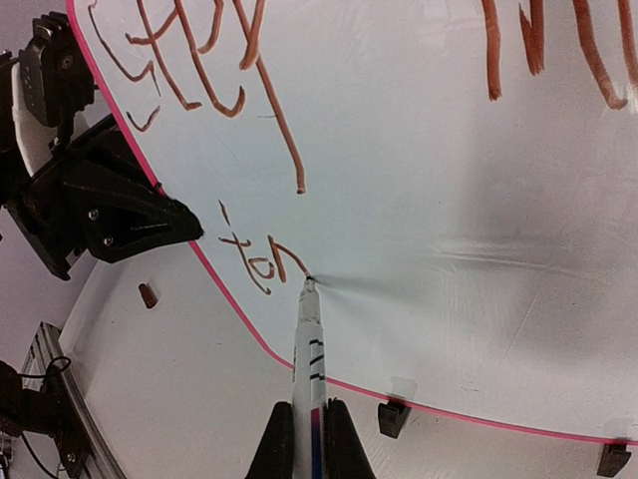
Could you tell me how far apart the white marker seen at [309, 349] and the spot at pixel [233, 156] really are, in m?
0.072 m.
Can you tell me whether the spot at pixel [253, 32] or the white marker seen at [309, 349] is closer to the camera?
The spot at pixel [253, 32].
Quick check: how far is the spot at pixel [45, 227] from the spot at pixel [84, 245], in m?
0.038 m.
Depth of the spot at pixel [357, 294] from the viewer, in m?
0.140 m.
Where along the depth axis is the spot at pixel [83, 288], counting from the camera, in m?
0.509 m.
Estimate the distance that separates the spot at pixel [253, 32] and the spot at pixel [607, 255]. Use m.
0.115 m.
Work out whether the spot at pixel [607, 255] or the spot at pixel [45, 227] is the more distant one.
The spot at pixel [45, 227].
